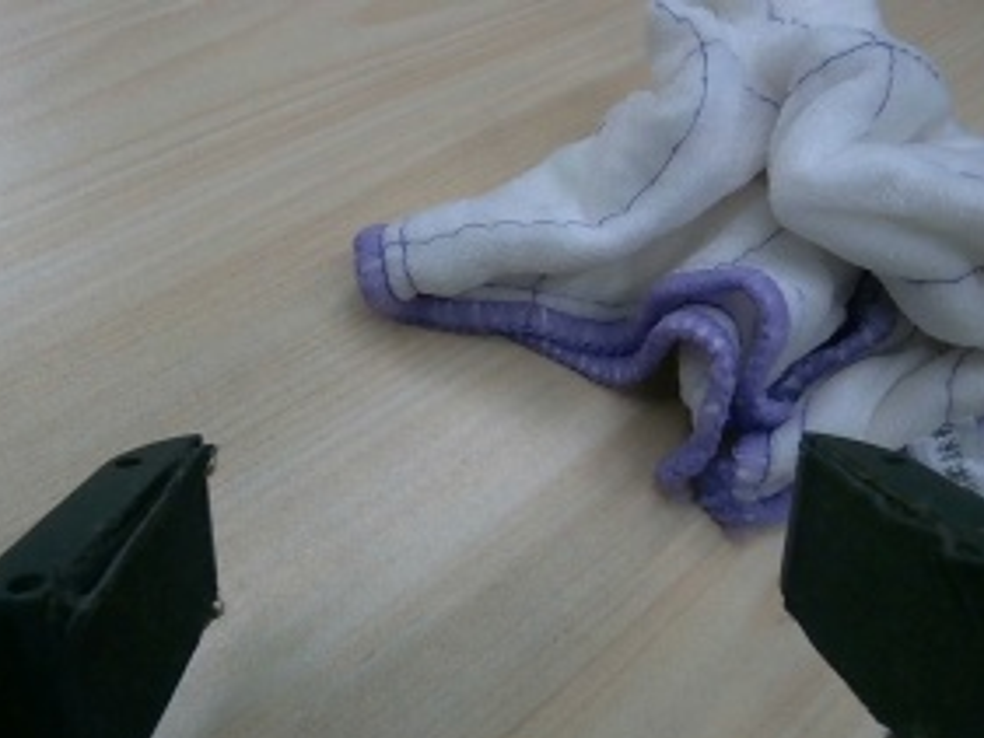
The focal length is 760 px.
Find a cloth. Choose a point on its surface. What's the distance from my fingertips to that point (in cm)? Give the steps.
Where the fingertips would meet: at (510, 463), depth ≈ 11.2 cm
Cloth: at (821, 264), depth ≈ 14.2 cm
Forward = object depth − fingertip depth = 14.2 − 11.2 = 3.0 cm
Right of the fingertips ≈ 6.1 cm
Down from the fingertips ≈ -3.6 cm
Straight-line distance = √(forward² + right² + down²) = √(3.0² + 6.1² + (-3.6)²) = 7.7 cm
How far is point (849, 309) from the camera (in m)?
0.148
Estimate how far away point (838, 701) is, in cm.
12.4
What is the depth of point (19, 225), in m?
0.152
